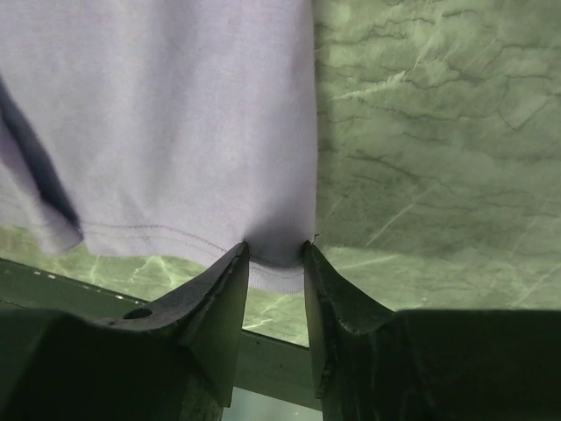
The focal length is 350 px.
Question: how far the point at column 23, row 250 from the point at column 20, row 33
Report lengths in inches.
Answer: 6.8 in

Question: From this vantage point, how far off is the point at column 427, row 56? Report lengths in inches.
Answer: 3.6 in

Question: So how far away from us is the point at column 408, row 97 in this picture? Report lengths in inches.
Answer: 4.0 in

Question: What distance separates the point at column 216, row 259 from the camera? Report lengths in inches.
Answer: 6.8 in

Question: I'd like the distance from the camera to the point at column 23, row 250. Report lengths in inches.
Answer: 9.1 in

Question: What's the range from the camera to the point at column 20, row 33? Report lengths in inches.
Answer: 4.3 in

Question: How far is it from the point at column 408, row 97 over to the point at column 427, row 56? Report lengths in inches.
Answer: 0.5 in

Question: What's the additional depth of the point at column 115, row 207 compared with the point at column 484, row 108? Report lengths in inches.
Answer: 2.4 in

